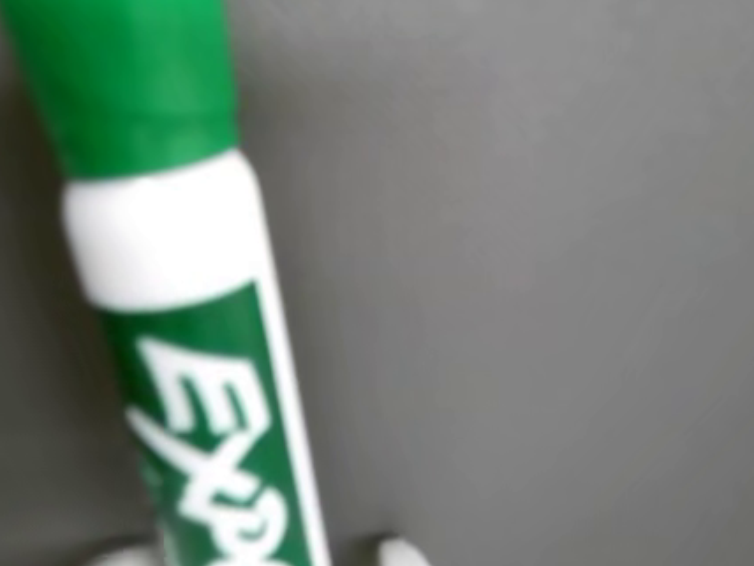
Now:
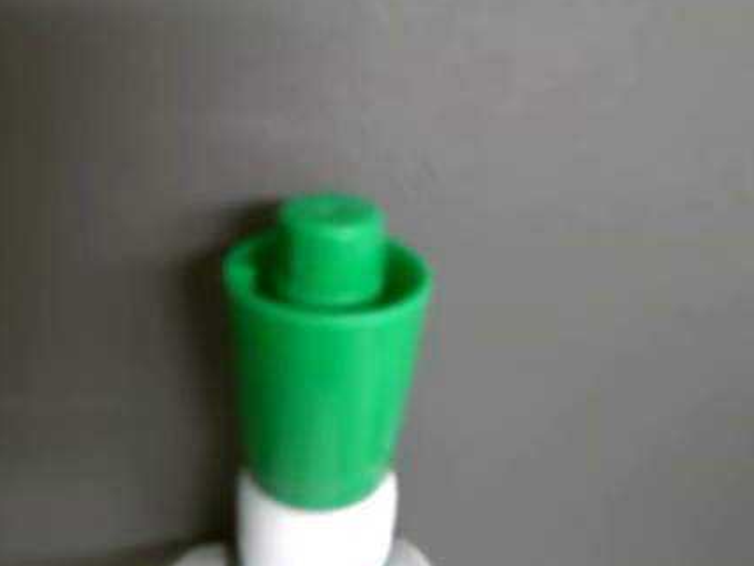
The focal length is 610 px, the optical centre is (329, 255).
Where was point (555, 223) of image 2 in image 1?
[533, 340]
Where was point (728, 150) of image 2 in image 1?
[700, 256]
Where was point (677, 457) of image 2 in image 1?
[721, 547]
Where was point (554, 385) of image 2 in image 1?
[569, 487]
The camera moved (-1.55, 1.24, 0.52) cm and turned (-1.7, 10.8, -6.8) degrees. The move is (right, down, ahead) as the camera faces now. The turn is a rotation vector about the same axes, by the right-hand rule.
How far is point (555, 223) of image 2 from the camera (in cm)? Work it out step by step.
Match in image 1: (533, 340)
Lens distortion: small
Without the rotation = (533, 340) rotated by (1.7, -10.8, 6.8) degrees = (401, 334)
Shift in x = 401 - 555 = -154 px
Pixels from centre = 401 - 329 = 72 px
Depth = (focal length × move right - pixels from centre × move ahead) / shift = (610 × (-1.55) - 72 × 0.52) / (-154) = (-945.5 - 37.44) / (-154) = -982.94 / (-154) = 6.4 cm
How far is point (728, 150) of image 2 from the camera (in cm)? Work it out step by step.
Match in image 1: (700, 256)
Lens distortion: small
Without the rotation = (700, 256) rotated by (1.7, -10.8, 6.8) degrees = (556, 272)
Shift in x = 556 - 728 = -172 px
Pixels from centre = 556 - 329 = 227 px
Depth = (focal length × move right - pixels from centre × move ahead) / shift = (610 × (-1.55) - 227 × 0.52) / (-172) = (-945.5 - 118.04) / (-172) = -1063.54 / (-172) = 6.2 cm
